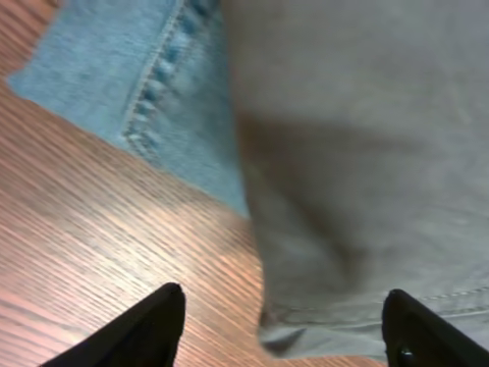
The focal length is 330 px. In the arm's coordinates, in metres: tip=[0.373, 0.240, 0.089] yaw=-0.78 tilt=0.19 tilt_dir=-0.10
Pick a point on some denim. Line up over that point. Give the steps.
Denim: pixel (154, 93)
Going straight down, the gripper lands at: (258, 189)
Gap right in the picture ≈ -0.049 m
Gap up in the picture ≈ 0.053 m
Picture right, in the arm's axes = (cos(yaw), sin(yaw)) = (cos(-0.78), sin(-0.78)) = (0.711, -0.703)
Picture up, in the arm's axes = (-sin(yaw), cos(yaw)) = (0.703, 0.711)
Move = gap right × picture right + gap up × picture up = -0.049 × (0.711, -0.703) + 0.053 × (0.703, 0.711) = (0.002, 0.072) m
Target = tip + move = (0.373, 0.240) + (0.002, 0.072) = (0.375, 0.312) m
Length of the move = √(0.002² + 0.072²) = 0.072 m
Lined up before moving (within 0.02 m)? 0.072 ≥ 0.02, so no
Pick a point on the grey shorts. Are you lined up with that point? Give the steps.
Grey shorts: pixel (418, 153)
Going straight down, the gripper lands at: (258, 189)
Gap right in the picture ≈ 0.090 m
Gap up in the picture ≈ 0.019 m
Picture right, in the arm's axes = (cos(yaw), sin(yaw)) = (cos(-0.78), sin(-0.78)) = (0.711, -0.703)
Picture up, in the arm's axes = (-sin(yaw), cos(yaw)) = (0.703, 0.711)
Move = gap right × picture right + gap up × picture up = 0.090 × (0.711, -0.703) + 0.019 × (0.703, 0.711) = (0.077, -0.050) m
Target = tip + move = (0.373, 0.240) + (0.077, -0.050) = (0.450, 0.190) m
Length of the move = √(0.077² + (-0.050)²) = 0.092 m
Lined up (within 0.02 m)? 0.092 ≥ 0.02, so no
